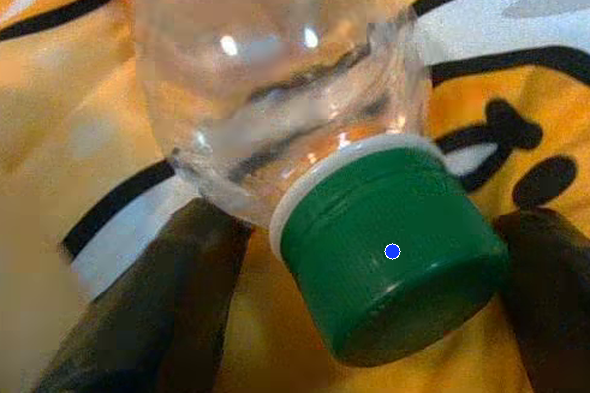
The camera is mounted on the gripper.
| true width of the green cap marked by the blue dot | 2.9cm |
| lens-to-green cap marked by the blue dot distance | 6.6cm |
